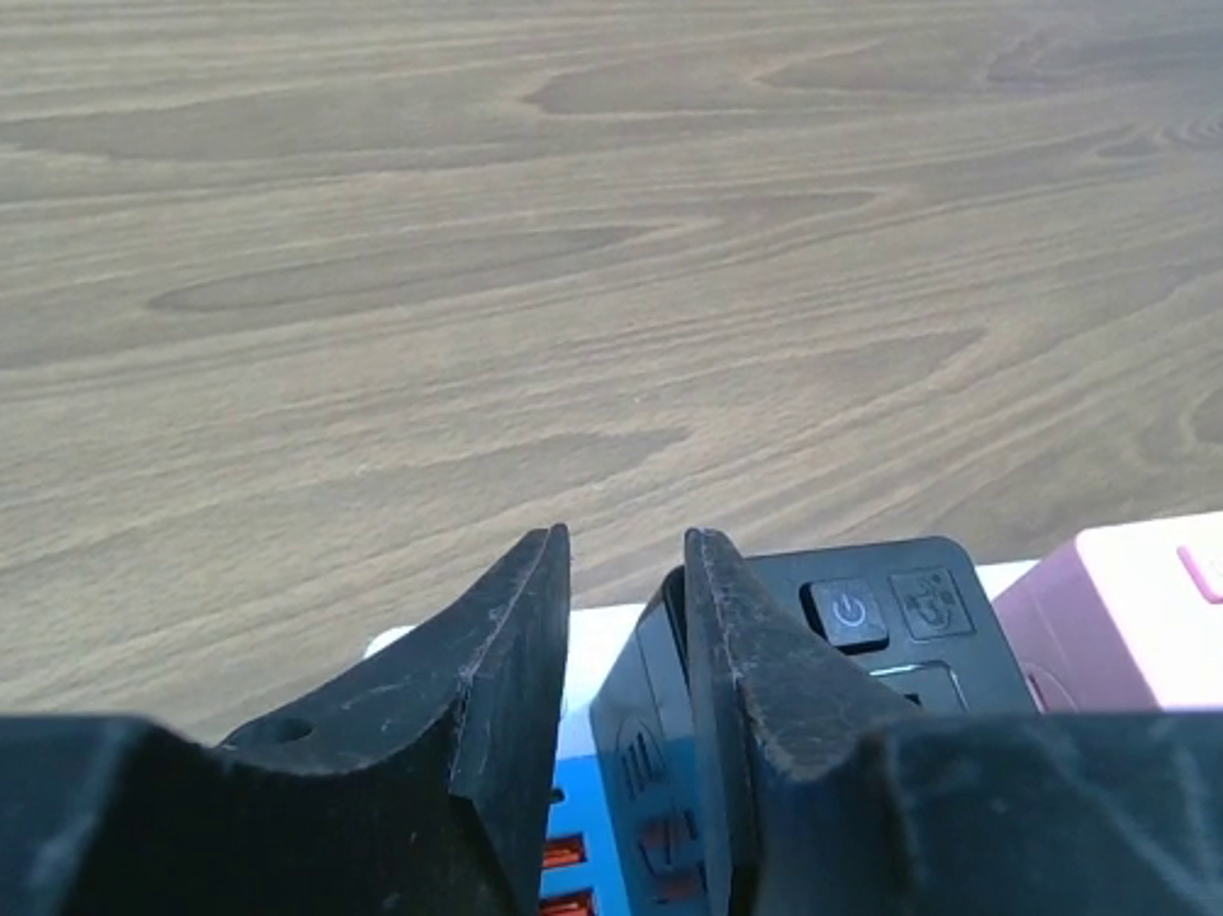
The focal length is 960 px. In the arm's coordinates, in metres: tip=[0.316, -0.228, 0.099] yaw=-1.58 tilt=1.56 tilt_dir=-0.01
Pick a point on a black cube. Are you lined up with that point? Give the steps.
Black cube: at (888, 612)
Spot straight below the gripper: (533, 749)
Offset right in the image ~ 0.045 m
Offset up in the image ~ -0.005 m (measured in the arm's xy plane; from this camera angle, the point appears above the landing spot)
Image right, in the arm's axes = (cos(yaw), sin(yaw)) = (cos(-1.58), sin(-1.58)) = (-0.009, -1.000)
Image up, in the arm's axes = (-sin(yaw), cos(yaw)) = (1.000, -0.009)
Move = offset right * image right + offset up * image up = 0.045 * (-0.009, -1.000) + (-0.005) * (1.000, -0.009) = (-0.005, -0.045) m
Target = tip + move = (0.316, -0.228) + (-0.005, -0.045) = (0.311, -0.273) m
Distance to move = sqrt((-0.005)**2 + (-0.045)**2) = 0.045 m
Lined up (within 0.02 m)? 0.045 >= 0.02, so no
